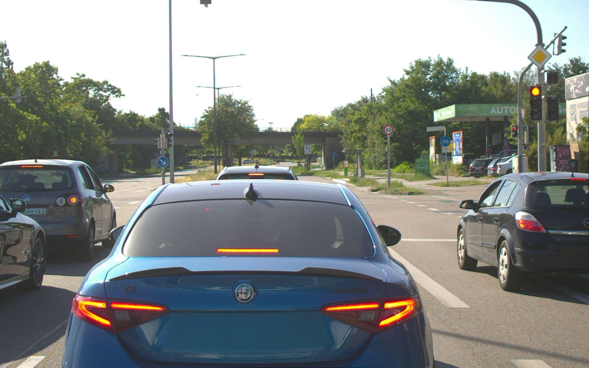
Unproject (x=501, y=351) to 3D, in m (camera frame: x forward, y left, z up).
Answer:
(8.79, -1.74, -1.42)

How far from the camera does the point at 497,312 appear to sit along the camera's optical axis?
1101cm

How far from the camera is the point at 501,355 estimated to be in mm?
8500

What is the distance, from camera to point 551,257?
1204cm

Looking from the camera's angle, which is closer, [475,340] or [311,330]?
[311,330]

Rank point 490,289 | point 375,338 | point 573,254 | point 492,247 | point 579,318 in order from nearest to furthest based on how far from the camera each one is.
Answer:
point 375,338, point 579,318, point 573,254, point 490,289, point 492,247

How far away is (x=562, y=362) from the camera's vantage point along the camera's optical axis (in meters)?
8.33

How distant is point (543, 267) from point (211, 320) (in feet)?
27.7

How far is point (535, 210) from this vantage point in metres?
12.3

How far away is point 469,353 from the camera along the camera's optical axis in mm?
8496

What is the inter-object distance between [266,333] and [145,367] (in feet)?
1.80

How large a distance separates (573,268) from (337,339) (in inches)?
317

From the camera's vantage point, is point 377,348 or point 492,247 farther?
point 492,247

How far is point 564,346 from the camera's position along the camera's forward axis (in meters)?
8.99

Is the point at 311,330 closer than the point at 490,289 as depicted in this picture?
Yes

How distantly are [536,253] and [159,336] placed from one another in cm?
834

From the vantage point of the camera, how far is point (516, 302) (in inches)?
466

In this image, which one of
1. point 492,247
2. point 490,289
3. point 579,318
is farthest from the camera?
point 492,247

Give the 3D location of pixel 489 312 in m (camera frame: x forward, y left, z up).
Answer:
(11.00, -2.06, -1.37)

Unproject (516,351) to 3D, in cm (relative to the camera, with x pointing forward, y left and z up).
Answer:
(875, -186, -142)

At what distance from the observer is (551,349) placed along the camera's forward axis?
8.83 meters

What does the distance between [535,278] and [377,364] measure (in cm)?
837

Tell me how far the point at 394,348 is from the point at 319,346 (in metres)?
0.33
